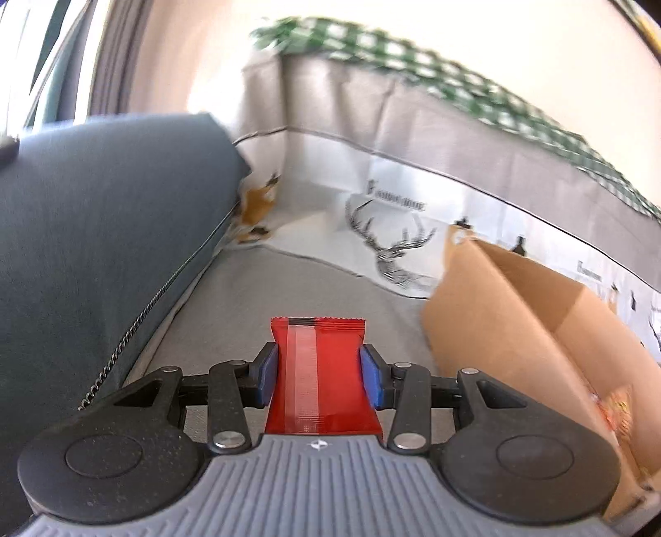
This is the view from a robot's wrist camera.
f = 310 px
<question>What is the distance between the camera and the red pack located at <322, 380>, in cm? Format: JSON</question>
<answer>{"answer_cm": 12.5}</answer>
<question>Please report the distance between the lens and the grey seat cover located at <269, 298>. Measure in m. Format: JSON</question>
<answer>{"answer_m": 0.350}</answer>
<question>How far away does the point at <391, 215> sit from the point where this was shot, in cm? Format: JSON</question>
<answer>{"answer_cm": 58.7}</answer>
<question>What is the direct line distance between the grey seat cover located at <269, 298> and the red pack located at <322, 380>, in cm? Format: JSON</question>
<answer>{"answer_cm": 23.4}</answer>
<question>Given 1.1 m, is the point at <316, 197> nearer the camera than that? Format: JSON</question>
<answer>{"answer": true}</answer>
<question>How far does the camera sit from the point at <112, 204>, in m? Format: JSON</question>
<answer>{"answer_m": 0.157}</answer>
